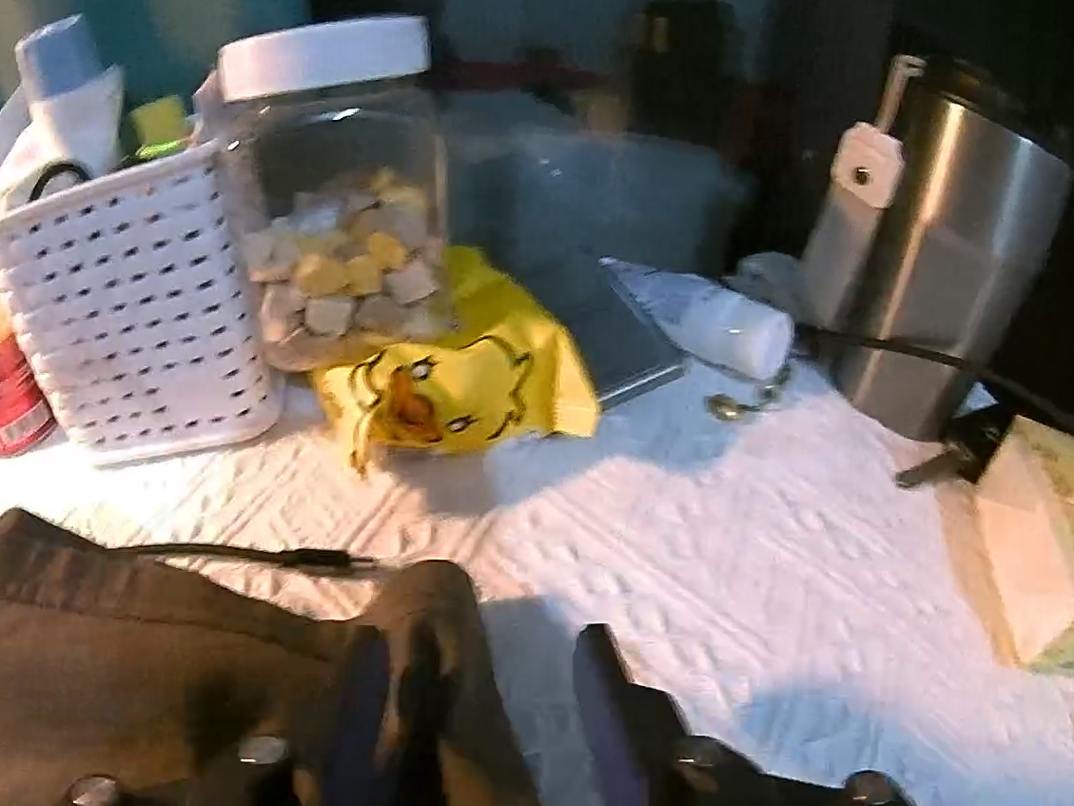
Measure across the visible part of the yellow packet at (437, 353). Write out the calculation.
True size ≈ 8.7 cm
Endpoints: (311, 373), (569, 334)
Apparent size = sqrt((569 - 311)^2 + (373 - 334)^2) = 261 px
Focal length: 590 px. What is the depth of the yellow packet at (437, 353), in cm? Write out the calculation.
Depth = focal length * true size / apparent size = 590 * 8.7 / 261 = 19.7 cm
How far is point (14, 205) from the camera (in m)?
0.126
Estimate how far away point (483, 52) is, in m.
0.289
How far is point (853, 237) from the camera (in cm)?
18.5
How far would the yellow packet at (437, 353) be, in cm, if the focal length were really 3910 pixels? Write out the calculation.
Depth = focal length * true size / apparent size = 3910 * 8.7 / 261 = 130.3 cm
